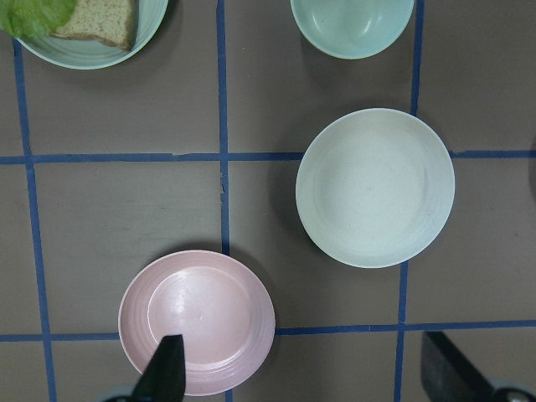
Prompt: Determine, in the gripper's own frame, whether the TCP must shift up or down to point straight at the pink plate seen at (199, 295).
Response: down

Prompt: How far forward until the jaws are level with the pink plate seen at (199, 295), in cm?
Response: 36.0

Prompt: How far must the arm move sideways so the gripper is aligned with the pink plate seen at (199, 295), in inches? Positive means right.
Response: -4.3

